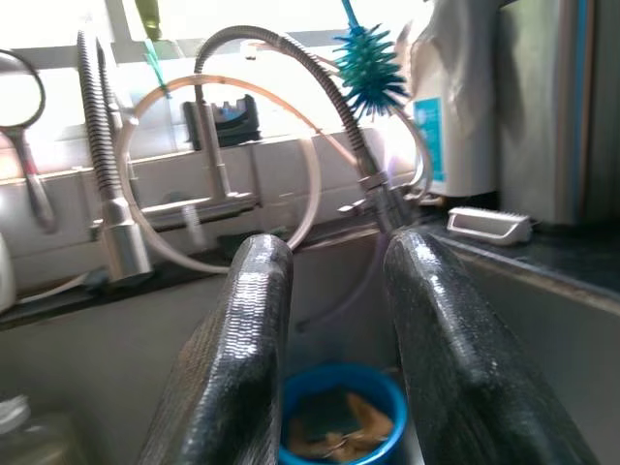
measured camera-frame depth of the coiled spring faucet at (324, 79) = 333 mm
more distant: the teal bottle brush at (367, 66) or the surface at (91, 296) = The surface at (91, 296)
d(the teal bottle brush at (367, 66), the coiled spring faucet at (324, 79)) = 45 mm
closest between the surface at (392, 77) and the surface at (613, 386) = The surface at (613, 386)
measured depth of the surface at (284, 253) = 93 mm
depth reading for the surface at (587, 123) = 356 mm
